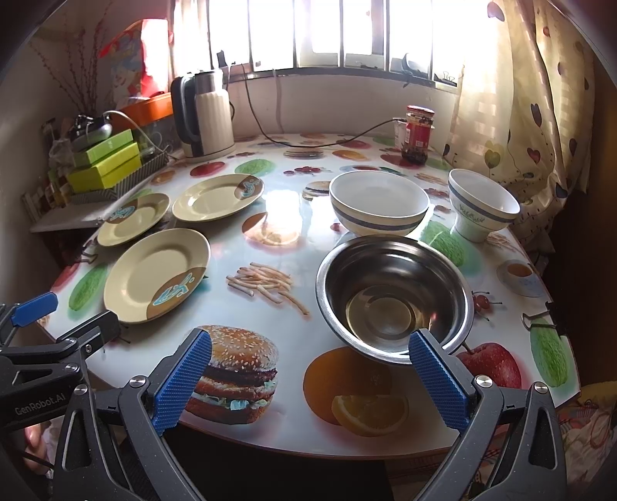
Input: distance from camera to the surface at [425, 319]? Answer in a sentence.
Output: In camera coordinates, the surface at [425, 319] has a depth of 18.7 centimetres.
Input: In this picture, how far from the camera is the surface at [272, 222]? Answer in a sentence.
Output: From the viewpoint of this photo, the surface at [272, 222] is 30.4 centimetres away.
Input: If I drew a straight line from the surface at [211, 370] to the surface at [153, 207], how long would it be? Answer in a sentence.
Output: The distance of the surface at [211, 370] from the surface at [153, 207] is about 31.8 centimetres.
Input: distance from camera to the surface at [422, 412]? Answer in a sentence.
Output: From the look of it, the surface at [422, 412] is 13.1 centimetres from the camera.
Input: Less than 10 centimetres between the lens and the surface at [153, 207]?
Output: nope
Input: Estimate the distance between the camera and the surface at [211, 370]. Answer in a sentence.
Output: The distance between the camera and the surface at [211, 370] comes out to 16.1 centimetres.
